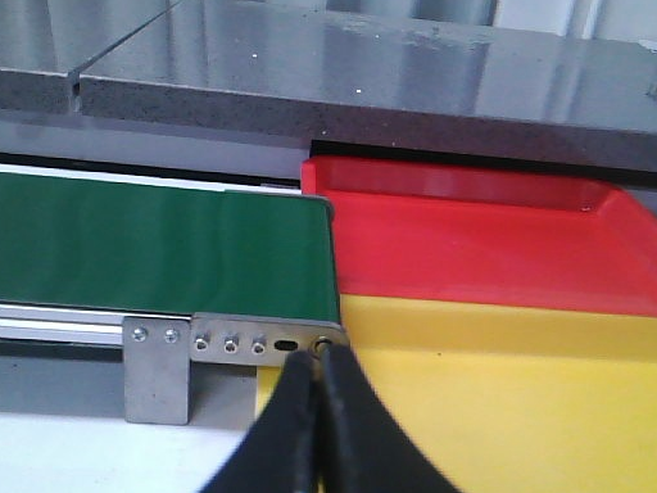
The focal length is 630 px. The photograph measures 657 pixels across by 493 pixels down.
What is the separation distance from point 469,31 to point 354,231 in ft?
2.188

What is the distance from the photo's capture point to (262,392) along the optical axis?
1.093 ft

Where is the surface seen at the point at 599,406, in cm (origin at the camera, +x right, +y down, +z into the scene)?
(16.6, 9.8, 39.8)

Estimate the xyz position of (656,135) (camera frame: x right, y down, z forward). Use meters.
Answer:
(0.315, -0.107, 0.617)

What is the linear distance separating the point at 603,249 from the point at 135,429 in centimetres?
44.5

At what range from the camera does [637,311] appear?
0.436 m

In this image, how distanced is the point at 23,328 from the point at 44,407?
58mm

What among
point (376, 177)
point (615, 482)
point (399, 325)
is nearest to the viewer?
point (615, 482)

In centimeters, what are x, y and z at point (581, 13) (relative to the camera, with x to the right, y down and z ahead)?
(46.6, -42.9, 116.9)

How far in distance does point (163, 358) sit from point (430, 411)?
15.8 cm

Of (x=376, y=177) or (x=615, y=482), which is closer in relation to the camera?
(x=615, y=482)

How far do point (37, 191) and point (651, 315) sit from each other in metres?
0.419

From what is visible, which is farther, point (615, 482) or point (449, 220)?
point (449, 220)

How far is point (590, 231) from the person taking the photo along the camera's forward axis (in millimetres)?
621

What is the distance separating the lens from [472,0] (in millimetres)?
1165

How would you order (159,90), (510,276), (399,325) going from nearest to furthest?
(399,325) → (510,276) → (159,90)

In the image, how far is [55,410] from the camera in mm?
348

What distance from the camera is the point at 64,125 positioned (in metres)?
0.601

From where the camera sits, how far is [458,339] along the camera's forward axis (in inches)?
16.83

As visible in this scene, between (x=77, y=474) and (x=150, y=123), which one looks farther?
(x=150, y=123)

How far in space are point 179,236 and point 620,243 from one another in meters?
0.419

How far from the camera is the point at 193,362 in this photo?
0.362 m

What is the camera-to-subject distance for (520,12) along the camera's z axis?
1.160m
